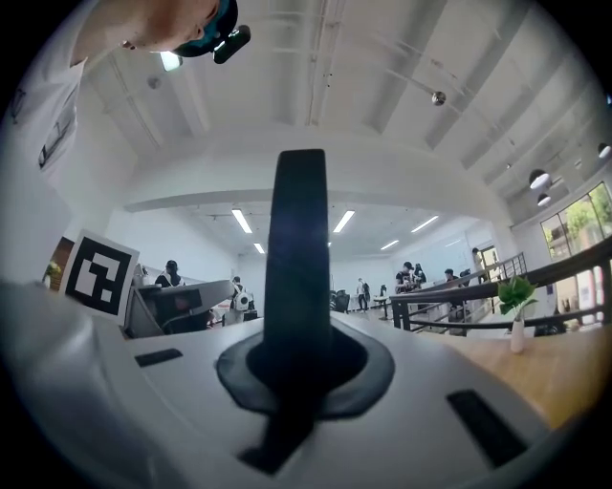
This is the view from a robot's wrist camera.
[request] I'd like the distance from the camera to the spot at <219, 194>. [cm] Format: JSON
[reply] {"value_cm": 138.9}
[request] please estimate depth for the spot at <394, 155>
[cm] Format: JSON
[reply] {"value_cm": 194.3}
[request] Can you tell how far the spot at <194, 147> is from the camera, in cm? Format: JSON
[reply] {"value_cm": 153.0}
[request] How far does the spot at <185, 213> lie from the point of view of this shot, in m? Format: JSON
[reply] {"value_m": 2.966}
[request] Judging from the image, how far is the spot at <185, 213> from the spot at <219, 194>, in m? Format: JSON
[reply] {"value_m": 2.682}
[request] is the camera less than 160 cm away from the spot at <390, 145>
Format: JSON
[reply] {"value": false}
